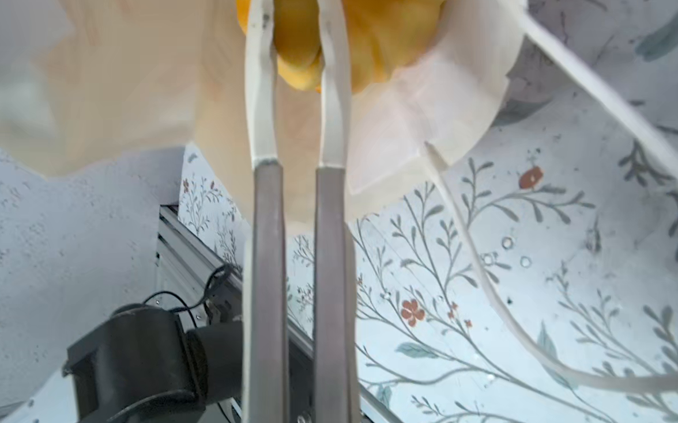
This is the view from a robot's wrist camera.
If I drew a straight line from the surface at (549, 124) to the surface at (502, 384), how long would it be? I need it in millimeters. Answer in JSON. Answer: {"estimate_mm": 120}
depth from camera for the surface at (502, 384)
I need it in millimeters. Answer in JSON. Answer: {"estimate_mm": 199}
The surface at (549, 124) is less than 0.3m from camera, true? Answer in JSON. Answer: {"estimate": true}
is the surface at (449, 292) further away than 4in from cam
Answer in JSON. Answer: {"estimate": true}
